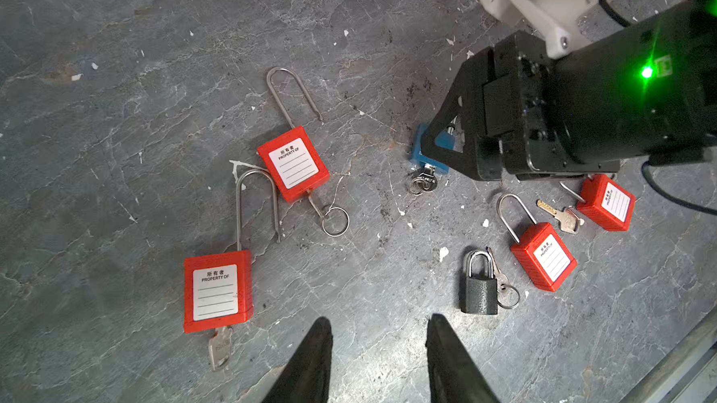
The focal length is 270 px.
### If the arm drove the camera straight at either of the loose key at pixel column 559, row 216 or the red long-shackle padlock at pixel column 218, row 292 at the same speed, which would leave more time to stop before impact?
The loose key

### Suppose the image is cut in two down the middle and only the right piece is saved. Is the red long-shackle padlock at pixel column 218, row 292 in the saved piece?
No

### If the red long-shackle padlock at pixel column 218, row 292 should be pushed away from the black padlock at pixel column 480, row 290, do the fingers go on its right or left side in the camera image?
Right

### From the wrist camera's view, which side of the loose key at pixel column 559, row 216 faces toward the gripper: right or left?
Left

### Which word, left or right, makes 'the black padlock at pixel column 480, row 290 is not to the ___ of the gripper' true from the camera's view?
Left

